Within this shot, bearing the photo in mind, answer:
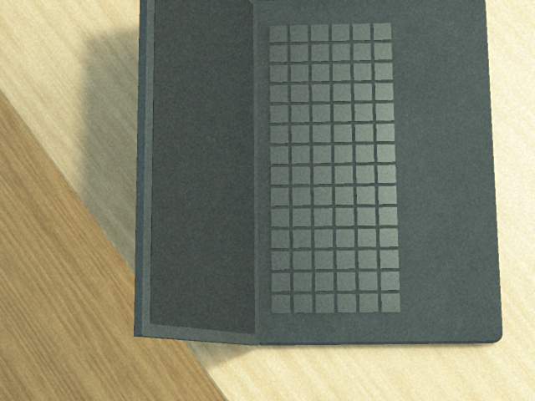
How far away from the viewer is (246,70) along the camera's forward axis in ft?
2.84

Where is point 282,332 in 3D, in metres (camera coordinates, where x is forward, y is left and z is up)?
(0.845, -0.013, -0.115)

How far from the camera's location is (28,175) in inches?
69.86

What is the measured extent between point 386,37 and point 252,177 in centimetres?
17.9

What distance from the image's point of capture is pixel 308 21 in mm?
896

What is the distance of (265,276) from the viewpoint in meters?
0.85

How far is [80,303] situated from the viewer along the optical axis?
172.7 centimetres

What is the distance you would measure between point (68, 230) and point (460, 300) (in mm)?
1050

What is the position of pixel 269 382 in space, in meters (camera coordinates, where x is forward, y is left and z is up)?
(0.850, -0.002, -0.158)

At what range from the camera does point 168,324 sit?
70.1 cm

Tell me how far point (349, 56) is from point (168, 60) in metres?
0.21

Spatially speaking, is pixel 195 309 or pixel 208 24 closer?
pixel 195 309

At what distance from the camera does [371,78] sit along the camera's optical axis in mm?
882

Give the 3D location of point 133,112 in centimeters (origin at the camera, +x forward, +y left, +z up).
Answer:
(90.0, 12.4, 8.1)

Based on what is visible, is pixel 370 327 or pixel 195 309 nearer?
pixel 195 309

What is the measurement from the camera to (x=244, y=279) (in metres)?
0.83

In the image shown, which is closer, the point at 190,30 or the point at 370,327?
the point at 190,30

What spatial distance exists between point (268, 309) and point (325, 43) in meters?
0.25

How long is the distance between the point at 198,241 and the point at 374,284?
0.584 ft

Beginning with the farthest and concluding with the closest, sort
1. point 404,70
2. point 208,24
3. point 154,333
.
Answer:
point 404,70 > point 208,24 > point 154,333

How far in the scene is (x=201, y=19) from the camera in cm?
79.2

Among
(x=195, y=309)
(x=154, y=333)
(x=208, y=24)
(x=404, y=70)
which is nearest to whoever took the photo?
(x=154, y=333)

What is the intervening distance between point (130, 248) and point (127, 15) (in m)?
0.22
